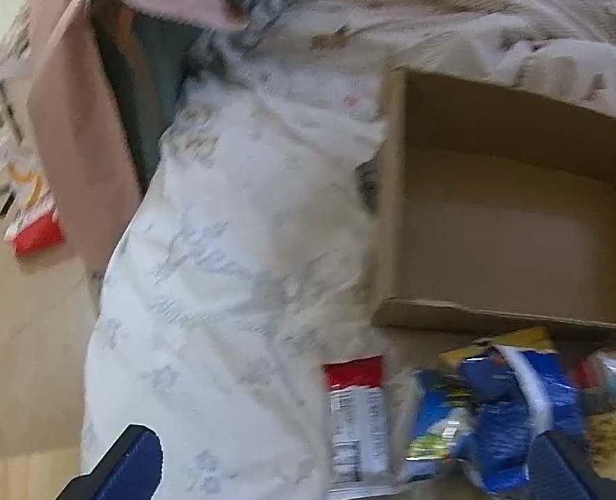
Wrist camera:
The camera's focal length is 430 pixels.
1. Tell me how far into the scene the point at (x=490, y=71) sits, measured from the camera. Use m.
0.537 m
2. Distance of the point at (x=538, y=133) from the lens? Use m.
0.337 m
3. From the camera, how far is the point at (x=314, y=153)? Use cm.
50.4 cm
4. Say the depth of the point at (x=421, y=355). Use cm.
31.1 cm
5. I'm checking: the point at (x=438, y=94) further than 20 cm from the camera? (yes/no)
Yes
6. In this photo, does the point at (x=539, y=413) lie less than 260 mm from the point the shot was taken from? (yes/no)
Yes
